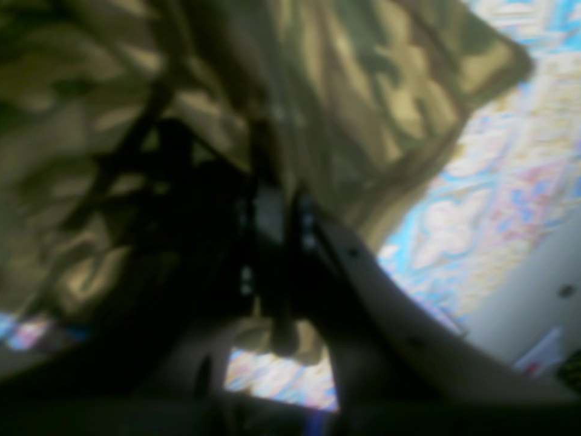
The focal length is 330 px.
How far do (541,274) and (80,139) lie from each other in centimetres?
51.6

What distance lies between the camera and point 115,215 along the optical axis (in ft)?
0.480

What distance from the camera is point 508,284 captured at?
406mm

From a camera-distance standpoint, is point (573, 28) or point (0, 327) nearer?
point (0, 327)

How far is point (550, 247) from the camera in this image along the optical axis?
1.333ft

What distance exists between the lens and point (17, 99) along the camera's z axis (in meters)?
0.116

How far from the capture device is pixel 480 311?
408 mm

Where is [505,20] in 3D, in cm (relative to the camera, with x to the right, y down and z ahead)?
(13.9, -12.7, 21.7)

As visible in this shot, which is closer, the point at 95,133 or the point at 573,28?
the point at 95,133

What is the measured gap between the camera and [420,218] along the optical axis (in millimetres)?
275

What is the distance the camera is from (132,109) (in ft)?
0.431

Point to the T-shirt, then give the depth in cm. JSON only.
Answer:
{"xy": [43, 120], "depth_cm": 12.1}

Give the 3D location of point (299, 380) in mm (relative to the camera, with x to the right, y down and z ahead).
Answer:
(8, 152, 309)

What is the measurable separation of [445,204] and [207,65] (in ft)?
0.733

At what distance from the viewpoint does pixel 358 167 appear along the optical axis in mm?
189

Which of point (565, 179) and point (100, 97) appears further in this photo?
point (565, 179)

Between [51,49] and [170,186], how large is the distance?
0.215 ft

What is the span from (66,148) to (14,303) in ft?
0.258
